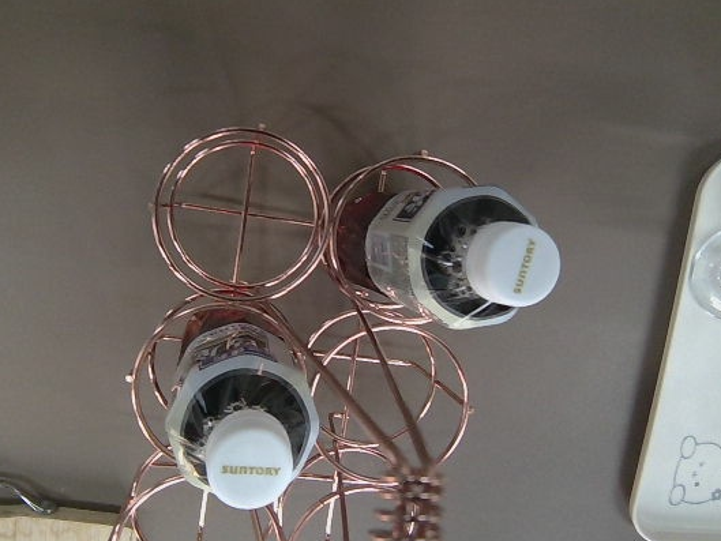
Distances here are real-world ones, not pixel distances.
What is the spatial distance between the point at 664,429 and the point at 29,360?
1.537ft

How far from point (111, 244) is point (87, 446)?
0.150m

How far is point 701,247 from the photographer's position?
45.7 cm

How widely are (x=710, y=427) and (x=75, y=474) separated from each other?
0.477 metres

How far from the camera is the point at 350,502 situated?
479mm

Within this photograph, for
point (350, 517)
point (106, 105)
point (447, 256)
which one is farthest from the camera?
point (350, 517)

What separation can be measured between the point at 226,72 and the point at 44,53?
115 mm

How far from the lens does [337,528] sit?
48.3 cm

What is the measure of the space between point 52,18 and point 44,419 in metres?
0.271

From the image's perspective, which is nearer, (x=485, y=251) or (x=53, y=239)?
(x=485, y=251)

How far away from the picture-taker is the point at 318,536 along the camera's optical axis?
483mm

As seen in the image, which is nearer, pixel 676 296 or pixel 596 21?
pixel 596 21

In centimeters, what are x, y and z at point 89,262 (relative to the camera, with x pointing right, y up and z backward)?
(-18.4, 0.6, -42.4)

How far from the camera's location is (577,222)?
17.66 inches

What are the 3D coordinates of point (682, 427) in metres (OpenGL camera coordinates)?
(0.244, -0.119, -0.489)

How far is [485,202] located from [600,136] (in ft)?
0.753

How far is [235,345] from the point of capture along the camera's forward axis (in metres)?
0.278

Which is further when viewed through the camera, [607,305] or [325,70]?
[607,305]

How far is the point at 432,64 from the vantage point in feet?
1.368

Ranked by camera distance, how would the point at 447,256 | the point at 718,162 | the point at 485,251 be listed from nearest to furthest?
the point at 485,251 < the point at 447,256 < the point at 718,162

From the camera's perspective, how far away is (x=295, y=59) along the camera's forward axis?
16.07 inches

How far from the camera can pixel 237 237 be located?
43.0 centimetres

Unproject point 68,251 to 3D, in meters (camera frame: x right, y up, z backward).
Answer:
(-0.197, 0.013, -0.421)
